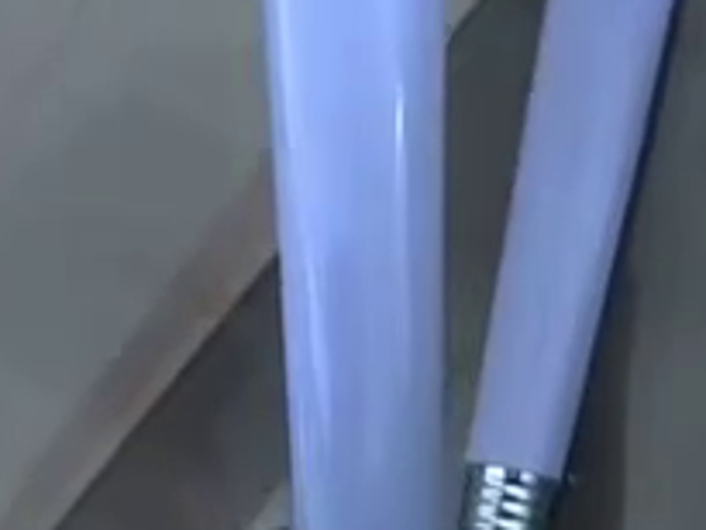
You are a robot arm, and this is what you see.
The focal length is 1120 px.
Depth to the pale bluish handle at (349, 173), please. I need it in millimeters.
93 mm.
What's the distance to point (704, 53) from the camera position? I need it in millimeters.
172 mm.
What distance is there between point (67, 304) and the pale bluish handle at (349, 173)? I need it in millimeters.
121 mm.
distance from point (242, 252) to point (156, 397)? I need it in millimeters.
29 mm.
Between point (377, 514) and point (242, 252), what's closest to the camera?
Point (377, 514).
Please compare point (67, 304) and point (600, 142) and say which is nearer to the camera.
Point (600, 142).
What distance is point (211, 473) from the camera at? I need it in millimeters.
177 mm.
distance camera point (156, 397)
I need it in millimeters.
187 mm.
